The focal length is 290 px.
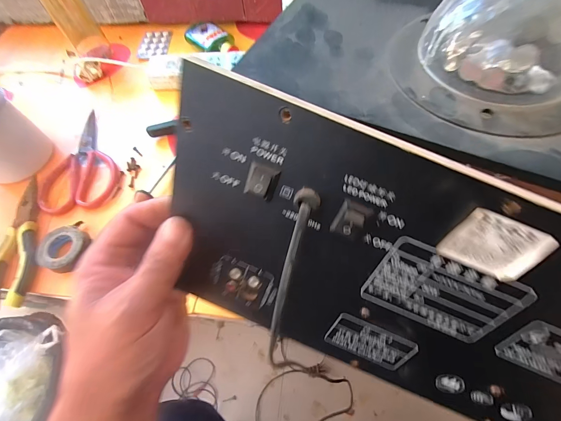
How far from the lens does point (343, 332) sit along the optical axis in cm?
21.0

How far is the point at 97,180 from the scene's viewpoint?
424 millimetres

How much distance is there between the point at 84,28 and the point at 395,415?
3.382ft

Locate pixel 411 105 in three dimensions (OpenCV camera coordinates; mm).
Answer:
(85, -68, 190)

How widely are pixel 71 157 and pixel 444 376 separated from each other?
0.518 m

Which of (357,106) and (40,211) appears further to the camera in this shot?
(40,211)

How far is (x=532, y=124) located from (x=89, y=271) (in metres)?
0.278

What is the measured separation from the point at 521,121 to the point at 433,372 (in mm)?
174

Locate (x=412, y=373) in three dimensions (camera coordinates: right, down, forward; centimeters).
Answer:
(9.5, 11.7, 21.1)

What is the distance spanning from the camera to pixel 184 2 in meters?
0.538

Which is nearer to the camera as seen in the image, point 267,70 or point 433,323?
point 433,323

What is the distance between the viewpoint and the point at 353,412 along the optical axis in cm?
70.2

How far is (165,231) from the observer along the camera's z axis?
18.5cm

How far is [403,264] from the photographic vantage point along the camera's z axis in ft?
0.538

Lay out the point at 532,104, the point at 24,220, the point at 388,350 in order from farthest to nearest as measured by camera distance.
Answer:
the point at 24,220
the point at 388,350
the point at 532,104

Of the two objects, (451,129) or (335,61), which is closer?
(451,129)

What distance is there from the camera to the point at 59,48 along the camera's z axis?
61.9 centimetres

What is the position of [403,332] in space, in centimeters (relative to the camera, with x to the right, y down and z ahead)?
(8.1, 8.0, 19.3)

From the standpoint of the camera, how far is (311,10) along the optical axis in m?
0.250

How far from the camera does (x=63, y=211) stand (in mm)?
394

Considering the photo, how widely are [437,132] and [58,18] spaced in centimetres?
61.6

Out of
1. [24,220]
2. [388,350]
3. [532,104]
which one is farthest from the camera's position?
[24,220]

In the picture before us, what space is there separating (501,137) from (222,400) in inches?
32.31
